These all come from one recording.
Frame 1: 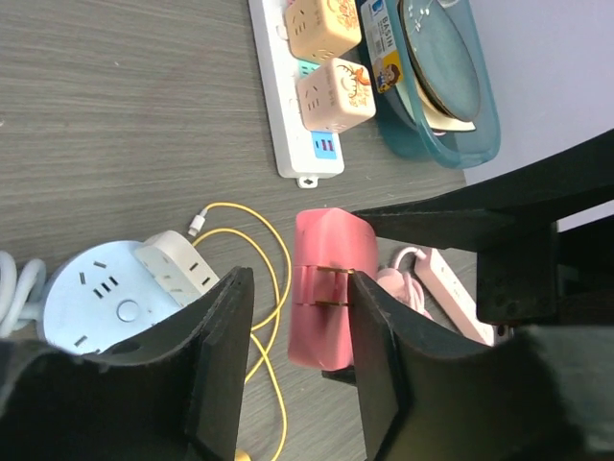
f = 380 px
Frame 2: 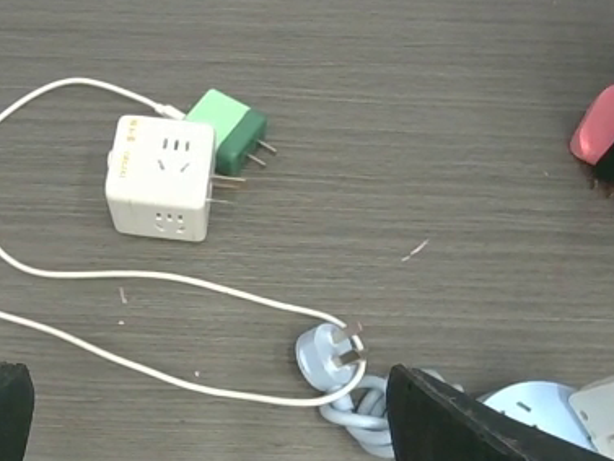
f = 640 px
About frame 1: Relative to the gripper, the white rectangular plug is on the right.
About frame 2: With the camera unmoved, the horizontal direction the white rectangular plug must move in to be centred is right.
